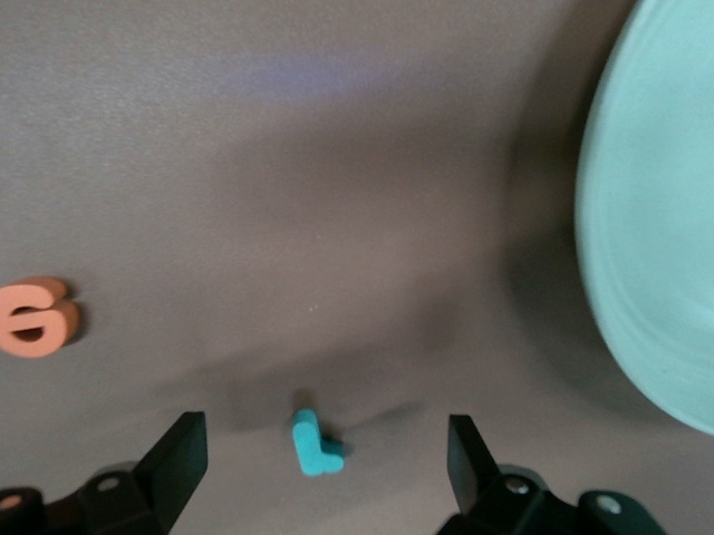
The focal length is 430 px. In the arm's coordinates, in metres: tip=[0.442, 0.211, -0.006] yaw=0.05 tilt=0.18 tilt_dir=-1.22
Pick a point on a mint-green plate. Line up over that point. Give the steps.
Mint-green plate: pixel (645, 175)
Where the gripper would land: (331, 421)
Offset right in the picture ~ 0.104 m
Offset up in the picture ~ 0.093 m
Picture right, in the arm's axes = (cos(yaw), sin(yaw)) = (cos(0.05), sin(0.05)) = (0.999, 0.050)
Picture up, in the arm's axes = (-sin(yaw), cos(yaw)) = (-0.050, 0.999)
Move = offset right * picture right + offset up * picture up = 0.104 * (0.999, 0.050) + 0.093 * (-0.050, 0.999) = (0.099, 0.098) m
Goal = tip + move = (0.442, 0.211) + (0.099, 0.098) = (0.541, 0.309) m
Distance to move = sqrt(0.099**2 + 0.098**2) = 0.139 m
Lined up to begin with (within 0.02 m)? 0.139 >= 0.02, so no
